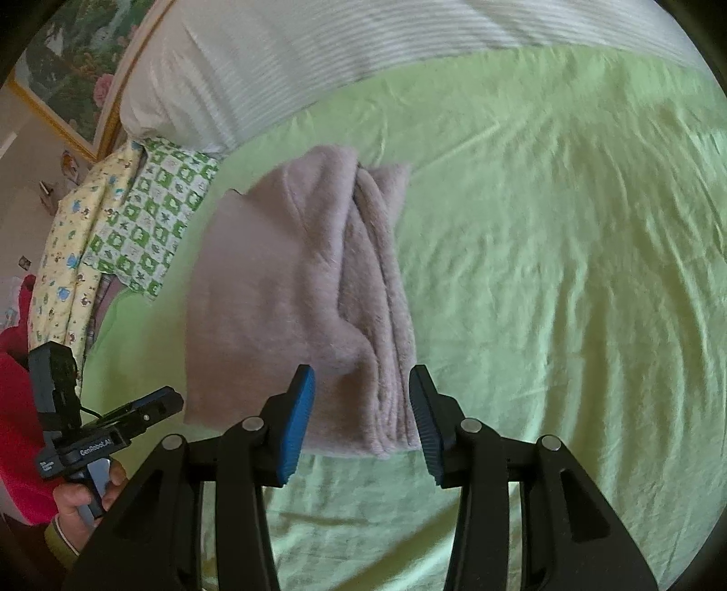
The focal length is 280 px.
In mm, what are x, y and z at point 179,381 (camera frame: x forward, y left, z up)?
(322, 258, -114)

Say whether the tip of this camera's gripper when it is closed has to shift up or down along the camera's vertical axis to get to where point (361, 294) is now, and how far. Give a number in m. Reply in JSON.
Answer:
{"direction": "up", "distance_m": 0.041}

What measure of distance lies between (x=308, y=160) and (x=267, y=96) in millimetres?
250

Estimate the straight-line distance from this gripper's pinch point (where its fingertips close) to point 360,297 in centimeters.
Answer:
5.6

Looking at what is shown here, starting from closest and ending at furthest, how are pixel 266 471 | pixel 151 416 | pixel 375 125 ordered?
pixel 266 471, pixel 151 416, pixel 375 125

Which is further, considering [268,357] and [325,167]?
[325,167]

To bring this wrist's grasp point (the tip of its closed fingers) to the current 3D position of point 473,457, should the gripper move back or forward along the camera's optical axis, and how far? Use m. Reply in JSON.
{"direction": "back", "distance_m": 0.066}

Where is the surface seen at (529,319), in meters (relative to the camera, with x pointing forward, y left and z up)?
(0.157, -0.110, -0.012)

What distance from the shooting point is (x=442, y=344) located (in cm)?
17.6

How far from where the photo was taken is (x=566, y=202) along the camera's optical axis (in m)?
0.165

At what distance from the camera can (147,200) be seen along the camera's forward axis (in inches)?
17.65

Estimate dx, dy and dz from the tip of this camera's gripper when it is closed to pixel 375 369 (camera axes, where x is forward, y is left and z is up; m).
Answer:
(0.019, -0.007, -0.001)

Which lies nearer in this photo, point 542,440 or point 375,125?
point 542,440

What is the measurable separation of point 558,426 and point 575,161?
0.695ft

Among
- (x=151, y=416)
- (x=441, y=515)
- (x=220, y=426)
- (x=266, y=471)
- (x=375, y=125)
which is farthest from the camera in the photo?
(x=375, y=125)

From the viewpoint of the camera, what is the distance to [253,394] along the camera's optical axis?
6.91 inches

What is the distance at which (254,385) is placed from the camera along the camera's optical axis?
0.176 meters

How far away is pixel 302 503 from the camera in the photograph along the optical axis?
17.1 centimetres

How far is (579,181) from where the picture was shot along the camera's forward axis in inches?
6.34

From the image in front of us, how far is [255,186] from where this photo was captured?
0.301 meters

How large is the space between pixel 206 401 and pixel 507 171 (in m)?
0.327

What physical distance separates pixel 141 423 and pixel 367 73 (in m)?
0.476

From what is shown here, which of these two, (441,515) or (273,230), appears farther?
(273,230)

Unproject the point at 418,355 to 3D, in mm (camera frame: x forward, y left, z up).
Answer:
(180, -38, -36)

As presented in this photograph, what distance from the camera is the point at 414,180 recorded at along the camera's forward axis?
0.790 ft

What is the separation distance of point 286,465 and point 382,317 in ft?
0.348

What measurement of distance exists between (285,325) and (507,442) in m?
0.142
